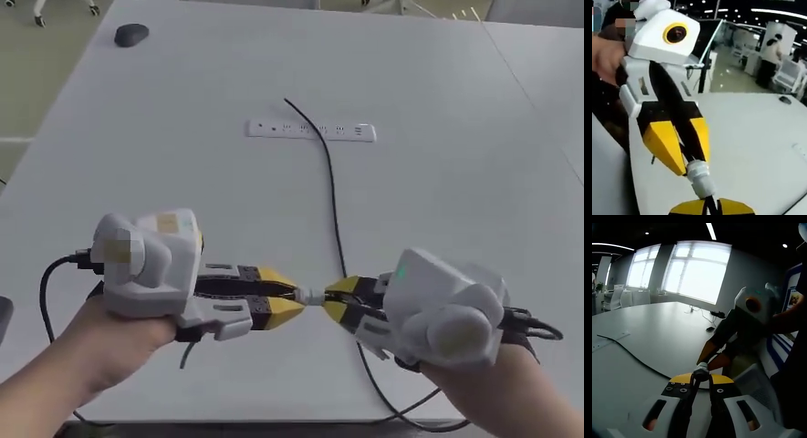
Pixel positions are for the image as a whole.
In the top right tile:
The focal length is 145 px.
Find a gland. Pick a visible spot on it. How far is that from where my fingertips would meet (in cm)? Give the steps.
Where the fingertips would meet: at (711, 195), depth ≈ 12.5 cm
Gland: at (699, 174), depth ≈ 11.5 cm
Ahead = object depth − fingertip depth = 11.5 − 12.5 = -1.0 cm
Right of the fingertips ≈ -1.0 cm
Down from the fingertips ≈ -2.5 cm
Straight-line distance = √(ahead² + right² + down²) = √((-1.0)² + (-1.0)² + (-2.5)²) = 2.9 cm
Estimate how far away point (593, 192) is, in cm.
19.7
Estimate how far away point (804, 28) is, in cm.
344.5
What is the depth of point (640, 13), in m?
0.11
